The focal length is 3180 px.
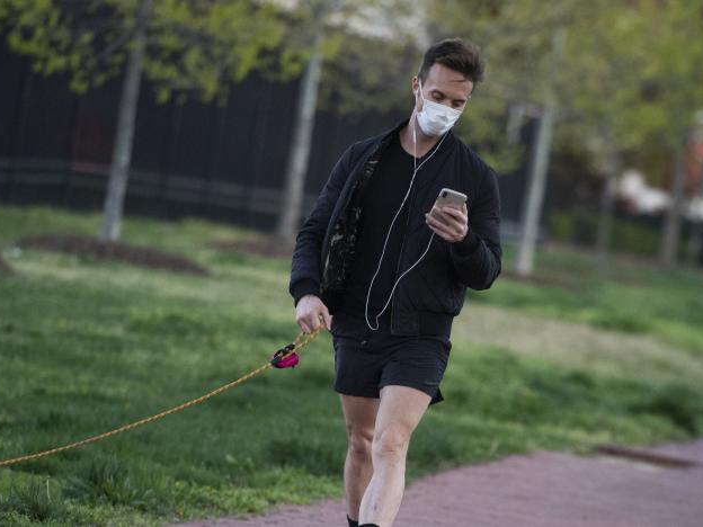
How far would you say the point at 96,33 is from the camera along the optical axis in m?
38.4

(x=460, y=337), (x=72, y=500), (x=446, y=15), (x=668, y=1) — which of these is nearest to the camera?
(x=72, y=500)

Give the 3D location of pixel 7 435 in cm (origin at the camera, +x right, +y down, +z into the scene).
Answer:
(-175, 88, 1618)

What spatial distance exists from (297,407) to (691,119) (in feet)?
180

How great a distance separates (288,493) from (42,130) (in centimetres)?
2769

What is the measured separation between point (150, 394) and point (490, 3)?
122 ft

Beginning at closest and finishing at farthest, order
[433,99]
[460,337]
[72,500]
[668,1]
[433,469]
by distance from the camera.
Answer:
1. [433,99]
2. [72,500]
3. [433,469]
4. [460,337]
5. [668,1]

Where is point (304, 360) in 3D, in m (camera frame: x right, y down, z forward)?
(-0.39, 0.81, 26.45)

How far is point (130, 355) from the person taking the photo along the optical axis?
23.1m

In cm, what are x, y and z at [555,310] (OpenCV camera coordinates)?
(295, 67, 4587)

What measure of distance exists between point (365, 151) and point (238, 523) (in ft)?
10.3

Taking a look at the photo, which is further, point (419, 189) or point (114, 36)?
point (114, 36)

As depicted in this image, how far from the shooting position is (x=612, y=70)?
216 feet

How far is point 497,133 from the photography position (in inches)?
2279

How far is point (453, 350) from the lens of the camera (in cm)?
3155

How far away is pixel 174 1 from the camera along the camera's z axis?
115 ft

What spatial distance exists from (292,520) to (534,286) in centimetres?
3897

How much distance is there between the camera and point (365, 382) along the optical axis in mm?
11693

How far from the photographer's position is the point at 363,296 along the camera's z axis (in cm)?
1175

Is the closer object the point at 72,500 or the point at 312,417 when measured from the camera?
the point at 72,500

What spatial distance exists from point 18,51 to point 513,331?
706 cm

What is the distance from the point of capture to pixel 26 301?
25.7 m

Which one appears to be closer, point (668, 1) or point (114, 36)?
point (114, 36)
